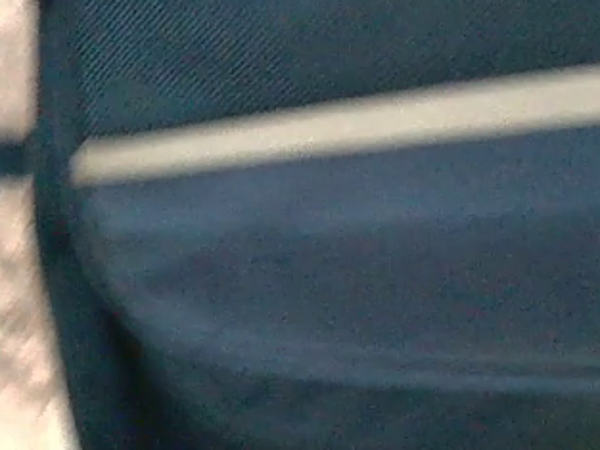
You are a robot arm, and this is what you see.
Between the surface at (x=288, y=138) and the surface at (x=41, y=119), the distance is 11.4cm.
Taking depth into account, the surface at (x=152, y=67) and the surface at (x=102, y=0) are 3.0cm apart.
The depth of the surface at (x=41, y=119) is 26.6cm.
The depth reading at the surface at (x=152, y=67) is 22.2cm.
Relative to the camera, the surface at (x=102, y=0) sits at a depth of 23.2cm.
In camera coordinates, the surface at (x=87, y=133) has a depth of 23.6cm.
